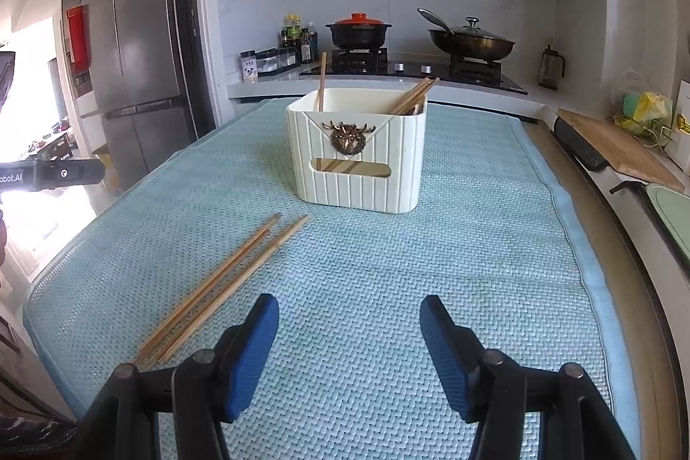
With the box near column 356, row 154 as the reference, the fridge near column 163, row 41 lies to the left in the picture.
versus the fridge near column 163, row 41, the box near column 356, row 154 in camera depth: closer
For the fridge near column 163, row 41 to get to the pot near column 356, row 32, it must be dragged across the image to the right.
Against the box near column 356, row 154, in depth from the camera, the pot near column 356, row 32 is farther.
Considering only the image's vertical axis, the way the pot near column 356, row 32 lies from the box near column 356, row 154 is up.
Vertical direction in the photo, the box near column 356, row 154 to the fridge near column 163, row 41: up.
